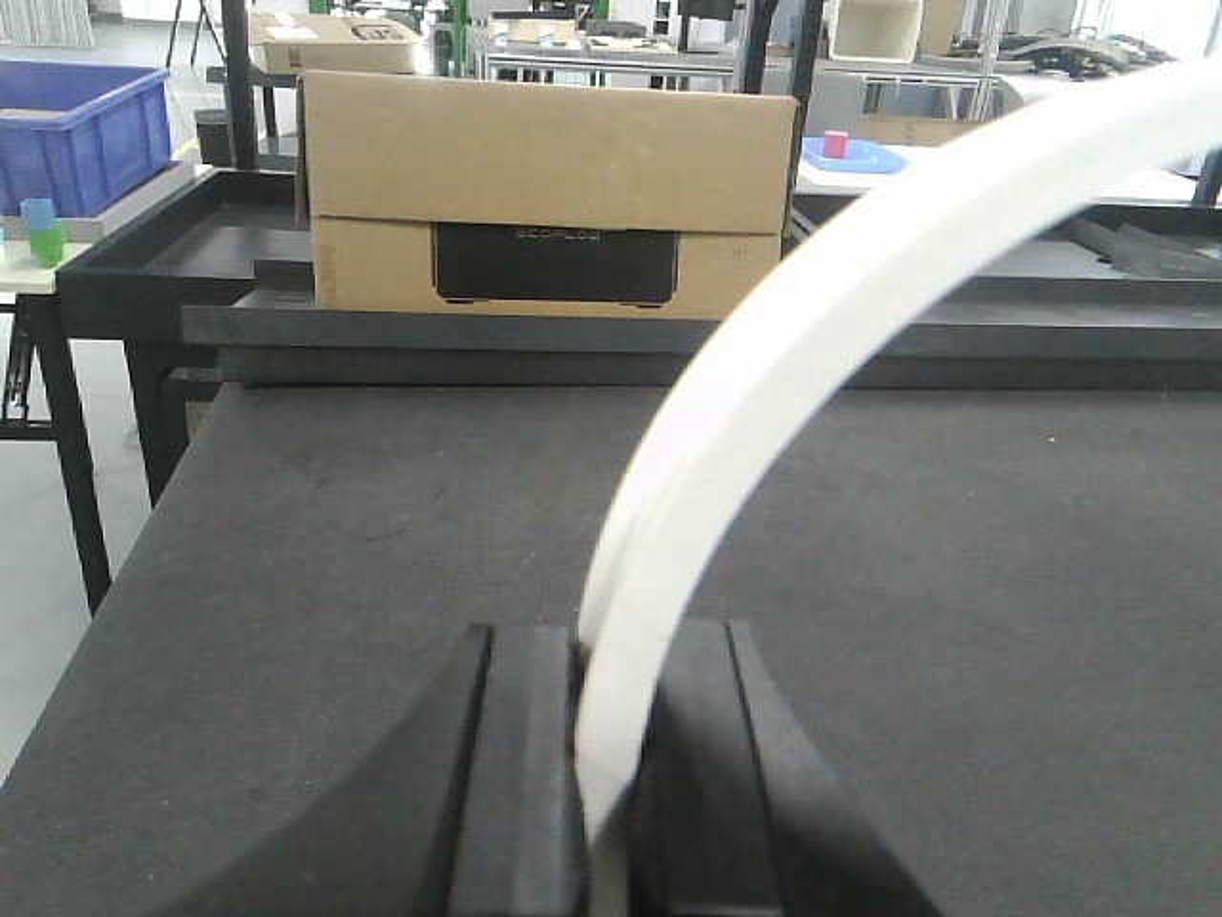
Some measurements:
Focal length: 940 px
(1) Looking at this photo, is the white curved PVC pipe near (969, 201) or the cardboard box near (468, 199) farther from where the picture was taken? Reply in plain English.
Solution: The cardboard box.
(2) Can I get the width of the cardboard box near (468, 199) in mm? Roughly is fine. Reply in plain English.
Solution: My estimate is 214mm.
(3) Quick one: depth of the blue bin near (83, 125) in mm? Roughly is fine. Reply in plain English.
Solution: I'd estimate 1372mm.
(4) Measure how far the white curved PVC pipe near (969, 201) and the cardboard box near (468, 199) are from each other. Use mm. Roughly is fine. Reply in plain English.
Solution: About 839mm, straight-line.
